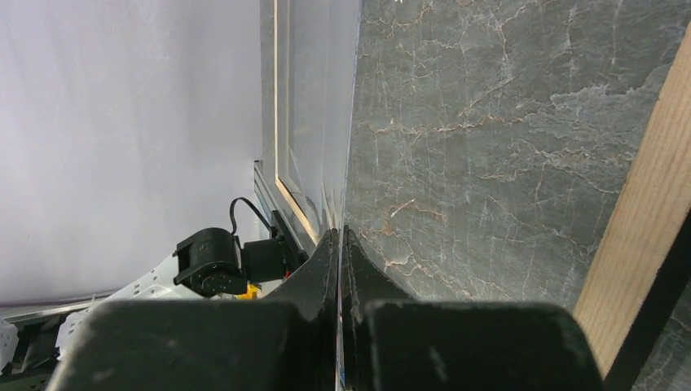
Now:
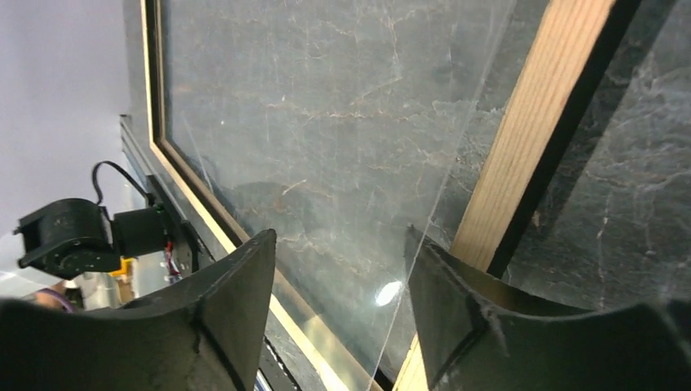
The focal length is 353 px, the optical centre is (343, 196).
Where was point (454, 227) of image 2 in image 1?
[585, 236]
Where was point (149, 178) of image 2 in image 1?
[273, 213]
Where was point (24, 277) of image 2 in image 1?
[176, 292]
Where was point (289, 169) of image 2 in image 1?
[397, 191]
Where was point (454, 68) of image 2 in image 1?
[575, 55]
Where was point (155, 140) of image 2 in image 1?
[279, 178]
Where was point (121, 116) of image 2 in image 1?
[255, 161]
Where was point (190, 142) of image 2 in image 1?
[308, 177]
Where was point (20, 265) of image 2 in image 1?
[175, 283]
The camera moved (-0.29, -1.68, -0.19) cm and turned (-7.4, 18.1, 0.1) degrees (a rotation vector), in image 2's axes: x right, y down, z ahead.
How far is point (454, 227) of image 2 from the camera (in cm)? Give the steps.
Match in image 1: (585, 236)
Lens distortion: small
With the camera's turn undone = (585, 236) rotated by (7.4, -18.1, -0.1) degrees = (446, 187)
Parallax in y = 187 - 227 = -40 px
Pixels from centre = 187 - 196 = -9 px
Depth = (focal length * move down - pixels from centre * move ahead) / parallax = (353 * (-1.68) - (-9) * (-0.19)) / (-40) = (-593.04 - 1.71) / (-40) = -594.75 / (-40) = 14.9 cm
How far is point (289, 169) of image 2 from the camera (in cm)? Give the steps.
Match in image 1: (397, 191)
Lens distortion: small
With the camera's turn undone = (397, 191) rotated by (7.4, -18.1, -0.1) degrees = (284, 145)
Parallax in y = 145 - 169 = -24 px
Pixels from centre = 145 - 196 = -51 px
Depth = (focal length * move down - pixels from centre * move ahead) / parallax = (353 * (-1.68) - (-51) * (-0.19)) / (-24) = (-593.04 - 9.69) / (-24) = -602.73 / (-24) = 25.1 cm
